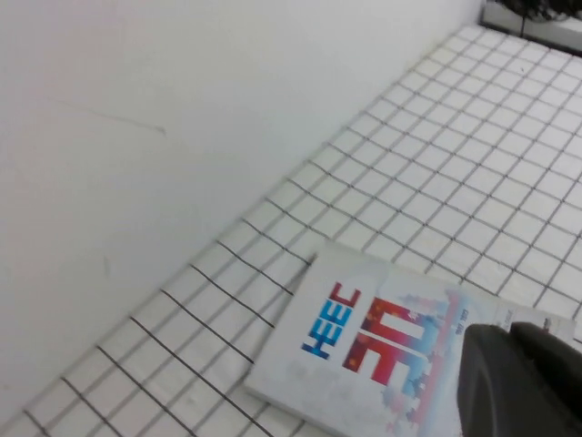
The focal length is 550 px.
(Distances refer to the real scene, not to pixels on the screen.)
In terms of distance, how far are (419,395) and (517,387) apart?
1.685 ft

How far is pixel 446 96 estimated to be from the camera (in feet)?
3.017

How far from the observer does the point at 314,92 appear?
753mm

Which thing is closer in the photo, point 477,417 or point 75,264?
point 477,417

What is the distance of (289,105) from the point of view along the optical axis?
0.723 meters

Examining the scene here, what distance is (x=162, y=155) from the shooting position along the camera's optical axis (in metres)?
0.576

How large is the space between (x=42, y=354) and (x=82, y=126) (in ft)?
0.821

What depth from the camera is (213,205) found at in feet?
2.265

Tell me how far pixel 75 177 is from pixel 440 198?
480 mm

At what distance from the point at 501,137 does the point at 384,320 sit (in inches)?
15.17

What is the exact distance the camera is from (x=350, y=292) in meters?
0.657

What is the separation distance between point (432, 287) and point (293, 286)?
167 millimetres

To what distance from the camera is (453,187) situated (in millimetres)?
777

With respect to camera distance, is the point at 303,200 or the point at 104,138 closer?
the point at 104,138

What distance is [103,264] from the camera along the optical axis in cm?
58.4

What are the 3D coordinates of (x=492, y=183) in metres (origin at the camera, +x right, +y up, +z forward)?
(0.288, 0.059, 0.775)

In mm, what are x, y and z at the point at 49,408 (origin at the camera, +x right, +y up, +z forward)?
(-257, -197, 599)

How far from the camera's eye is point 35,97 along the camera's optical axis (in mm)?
433

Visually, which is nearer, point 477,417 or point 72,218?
point 477,417

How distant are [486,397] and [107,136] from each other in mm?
473

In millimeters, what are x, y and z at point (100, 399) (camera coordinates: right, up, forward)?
(-203, -189, 602)

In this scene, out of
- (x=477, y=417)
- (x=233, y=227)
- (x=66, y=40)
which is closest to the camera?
(x=477, y=417)

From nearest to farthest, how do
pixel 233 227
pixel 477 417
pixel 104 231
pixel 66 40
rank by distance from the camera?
pixel 477 417 → pixel 66 40 → pixel 104 231 → pixel 233 227
